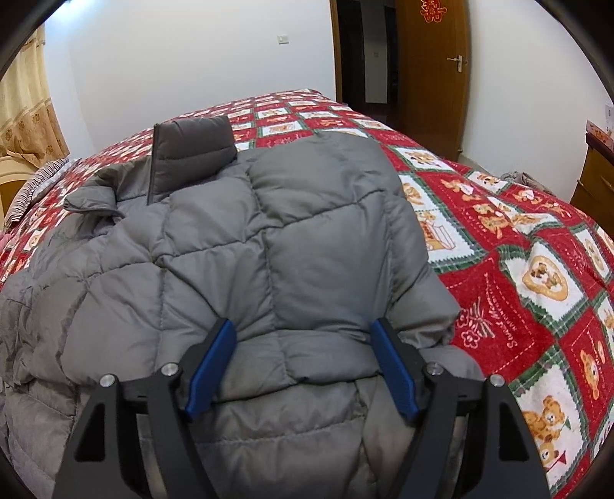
<question>The spot at pixel (177, 195) or the spot at pixel (173, 181), farther from camera?</question>
<answer>the spot at pixel (173, 181)</answer>
<question>Can you tell me whether the spot at pixel (373, 135) or the spot at pixel (218, 298) is closer to the camera?</question>
<answer>the spot at pixel (218, 298)</answer>
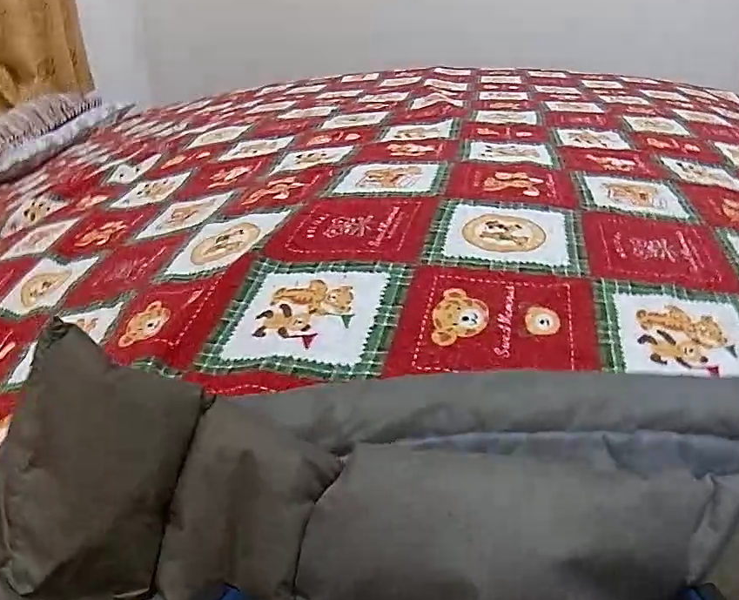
<question>The spot at pixel (633, 306) or the spot at pixel (57, 302), farther from camera?</question>
<answer>the spot at pixel (57, 302)</answer>
<question>Can you tell me whether the spot at pixel (264, 470) or the spot at pixel (640, 242) is closer to the camera?</question>
<answer>the spot at pixel (264, 470)</answer>
